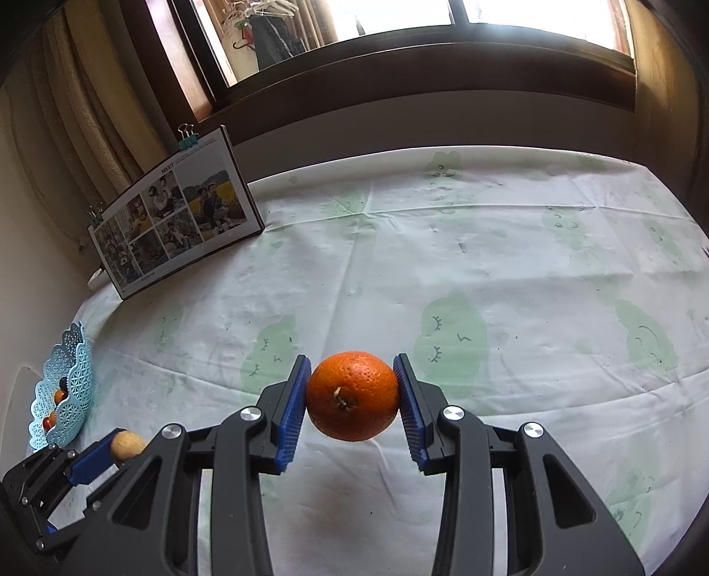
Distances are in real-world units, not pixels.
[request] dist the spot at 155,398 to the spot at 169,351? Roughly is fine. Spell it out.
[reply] five centimetres
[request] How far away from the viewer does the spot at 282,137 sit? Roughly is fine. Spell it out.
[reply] fifty-seven centimetres
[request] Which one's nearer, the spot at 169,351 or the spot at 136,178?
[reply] the spot at 169,351
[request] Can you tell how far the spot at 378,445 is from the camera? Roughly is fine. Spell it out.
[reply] twelve centimetres
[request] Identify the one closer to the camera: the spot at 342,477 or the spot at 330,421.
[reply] the spot at 330,421
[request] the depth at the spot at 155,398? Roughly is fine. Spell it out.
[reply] eighteen centimetres
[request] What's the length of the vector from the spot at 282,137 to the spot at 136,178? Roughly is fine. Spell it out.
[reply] forty-eight centimetres
